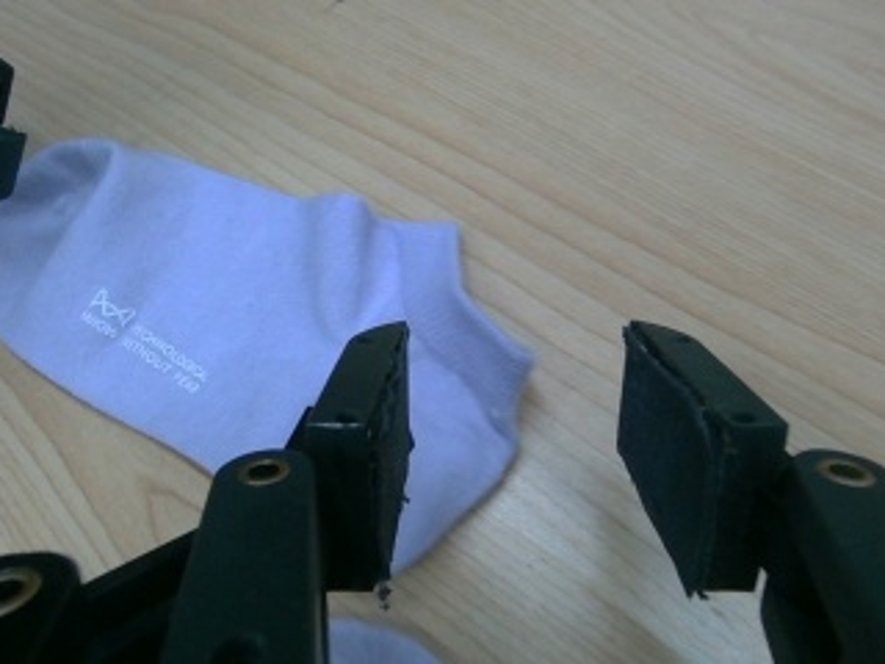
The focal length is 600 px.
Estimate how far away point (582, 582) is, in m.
0.124
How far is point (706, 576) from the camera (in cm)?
7.4
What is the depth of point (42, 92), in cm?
23.8
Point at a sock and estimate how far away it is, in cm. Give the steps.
Location: (183, 286)
Endpoints: (186, 455), (322, 198)
Apparent size = √((322 - 186)² + (455 - 198)²) = 291 px
Actual size ≈ 7.9 cm
Depth = focal length · actual size / apparent size = 600 · 7.9 / 291 = 16.3 cm
